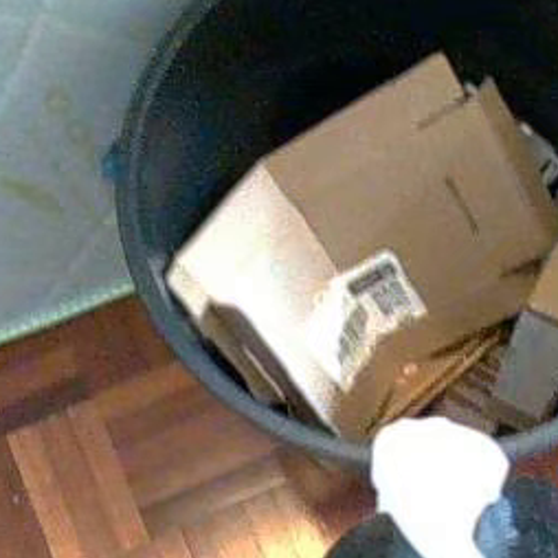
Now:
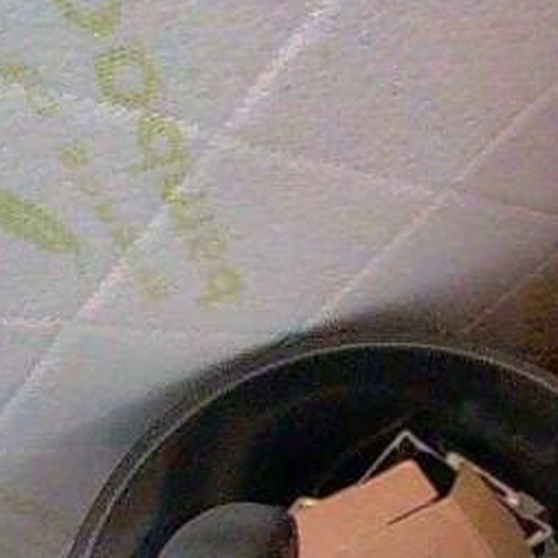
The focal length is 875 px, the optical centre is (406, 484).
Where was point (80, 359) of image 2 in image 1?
out of view
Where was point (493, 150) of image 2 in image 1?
out of view
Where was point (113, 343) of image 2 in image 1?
out of view
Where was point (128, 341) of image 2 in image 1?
out of view
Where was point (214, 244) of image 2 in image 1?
out of view
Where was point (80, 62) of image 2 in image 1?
out of view
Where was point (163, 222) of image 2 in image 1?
out of view
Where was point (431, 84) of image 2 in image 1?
out of view
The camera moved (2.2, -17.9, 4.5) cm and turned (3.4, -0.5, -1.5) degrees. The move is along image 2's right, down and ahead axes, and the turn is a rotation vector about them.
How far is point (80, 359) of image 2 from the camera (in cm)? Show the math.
Same point in image 1: out of view, so can't triangulate
Estimated depth ≈ 31.7 cm
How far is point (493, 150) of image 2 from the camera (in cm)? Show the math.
Same point in image 1: out of view, so can't triangulate
Estimated depth ≈ 29.7 cm
